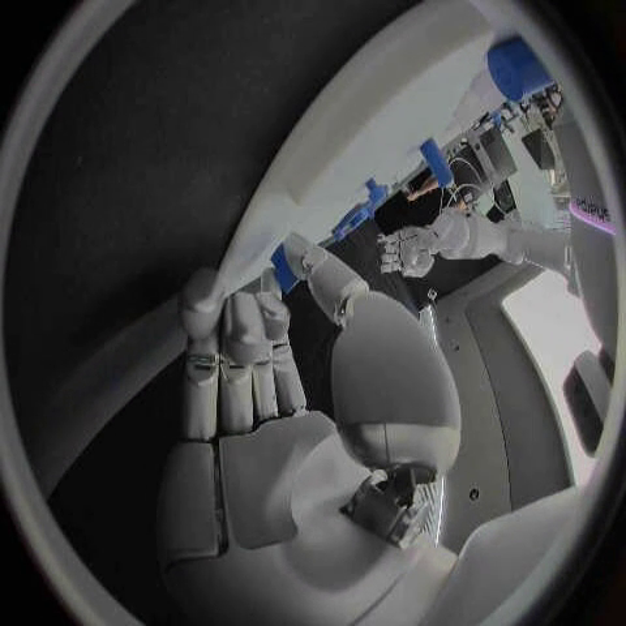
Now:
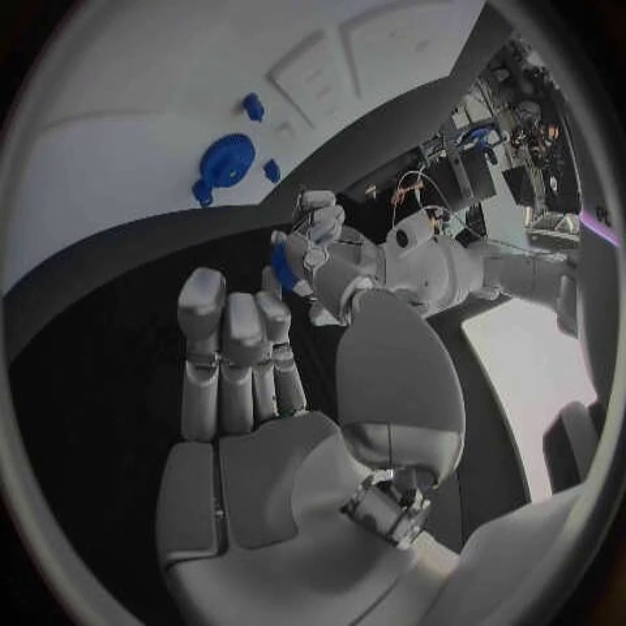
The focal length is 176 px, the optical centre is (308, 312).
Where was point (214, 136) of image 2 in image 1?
[355, 202]
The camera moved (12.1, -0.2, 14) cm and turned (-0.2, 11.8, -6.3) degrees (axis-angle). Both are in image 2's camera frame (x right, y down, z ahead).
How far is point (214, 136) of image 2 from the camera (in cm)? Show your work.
Match in image 1: (355, 202)
Lens distortion: too large to triangulate
Depth ≈ 11.5 cm
